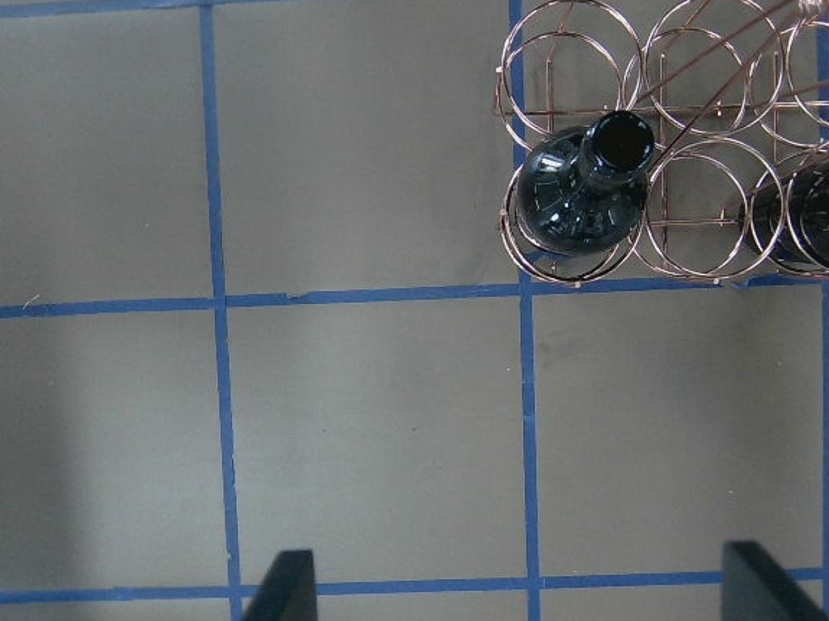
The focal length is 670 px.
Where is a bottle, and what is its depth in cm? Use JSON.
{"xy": [587, 156], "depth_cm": 27.8}
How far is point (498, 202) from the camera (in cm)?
52.4
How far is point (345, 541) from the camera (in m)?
0.54
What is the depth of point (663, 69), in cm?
51.6
